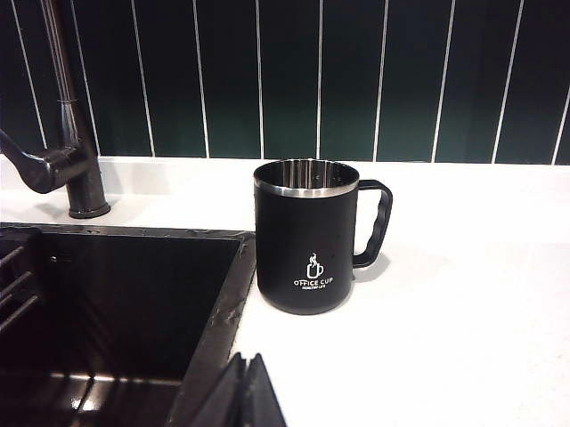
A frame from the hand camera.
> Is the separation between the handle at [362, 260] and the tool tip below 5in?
Nope
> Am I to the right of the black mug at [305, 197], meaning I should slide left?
Nope
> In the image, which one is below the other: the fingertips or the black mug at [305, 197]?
The fingertips
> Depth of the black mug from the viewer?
11.3in
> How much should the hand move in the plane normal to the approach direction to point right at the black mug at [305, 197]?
Right: 0.6in and down: 2.4in
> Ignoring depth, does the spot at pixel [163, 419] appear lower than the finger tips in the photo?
Yep
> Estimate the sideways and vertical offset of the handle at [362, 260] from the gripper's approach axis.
Right: 2.7in and down: 5.6in
